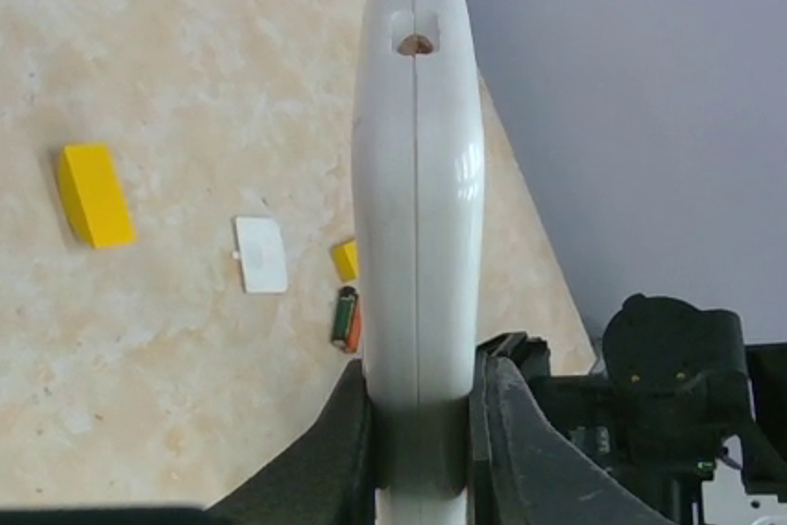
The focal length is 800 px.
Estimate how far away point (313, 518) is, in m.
0.081
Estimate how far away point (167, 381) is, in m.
0.426
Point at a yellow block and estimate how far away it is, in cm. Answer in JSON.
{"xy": [87, 178], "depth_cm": 40.0}
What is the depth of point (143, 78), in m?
0.463
